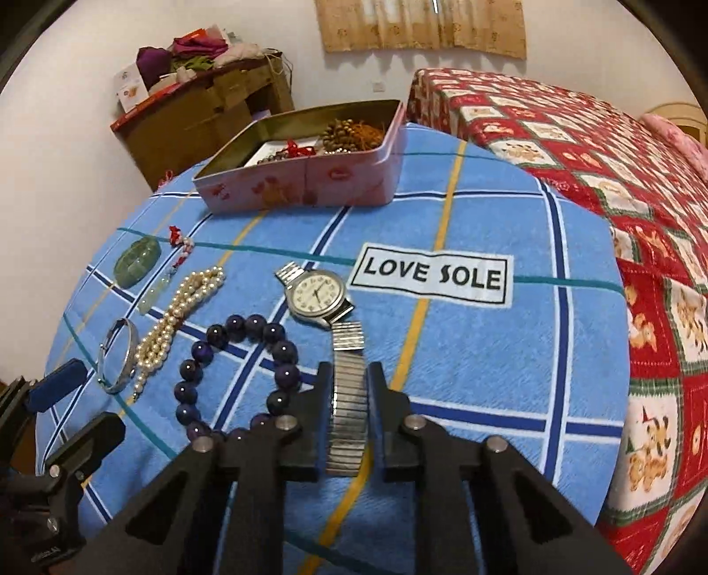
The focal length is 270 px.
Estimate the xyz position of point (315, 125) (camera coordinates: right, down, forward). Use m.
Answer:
(-0.039, -0.225, 0.292)

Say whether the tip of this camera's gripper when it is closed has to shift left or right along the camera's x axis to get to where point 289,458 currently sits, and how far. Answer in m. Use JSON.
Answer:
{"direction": "left", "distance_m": 0.017}

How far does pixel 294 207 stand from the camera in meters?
0.225

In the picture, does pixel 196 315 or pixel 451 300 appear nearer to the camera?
pixel 451 300

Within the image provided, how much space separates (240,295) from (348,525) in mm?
151

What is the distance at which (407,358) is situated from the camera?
127 mm

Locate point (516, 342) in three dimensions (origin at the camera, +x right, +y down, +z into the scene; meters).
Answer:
(0.083, 0.020, 0.112)

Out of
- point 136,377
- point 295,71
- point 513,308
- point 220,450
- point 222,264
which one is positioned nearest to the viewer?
point 220,450

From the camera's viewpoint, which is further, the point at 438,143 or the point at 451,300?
the point at 438,143

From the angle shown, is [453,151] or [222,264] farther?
[453,151]

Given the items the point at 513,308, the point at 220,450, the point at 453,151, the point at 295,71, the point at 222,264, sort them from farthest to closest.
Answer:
1. the point at 295,71
2. the point at 453,151
3. the point at 222,264
4. the point at 513,308
5. the point at 220,450

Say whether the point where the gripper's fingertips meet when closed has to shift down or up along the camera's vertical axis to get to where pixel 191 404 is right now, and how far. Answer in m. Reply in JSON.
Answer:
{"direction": "down", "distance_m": 0.022}

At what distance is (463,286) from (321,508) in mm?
132

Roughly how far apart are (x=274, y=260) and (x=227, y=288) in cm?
4.0

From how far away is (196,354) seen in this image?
0.143 meters

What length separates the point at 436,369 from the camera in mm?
120

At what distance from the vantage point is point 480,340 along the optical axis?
0.120 meters

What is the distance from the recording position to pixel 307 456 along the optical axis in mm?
70

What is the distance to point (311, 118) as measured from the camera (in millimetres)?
283

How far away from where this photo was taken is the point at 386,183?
7.46 inches

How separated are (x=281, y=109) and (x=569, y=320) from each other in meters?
1.983

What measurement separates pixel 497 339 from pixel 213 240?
0.236m

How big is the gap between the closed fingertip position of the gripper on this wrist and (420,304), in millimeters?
55

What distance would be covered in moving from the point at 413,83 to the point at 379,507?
4.774 ft

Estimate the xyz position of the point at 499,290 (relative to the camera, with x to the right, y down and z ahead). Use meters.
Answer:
(0.084, -0.006, 0.131)

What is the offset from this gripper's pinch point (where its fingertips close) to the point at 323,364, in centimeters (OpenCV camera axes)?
(-1.1, -0.9, -1.2)

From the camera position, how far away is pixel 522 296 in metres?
0.123
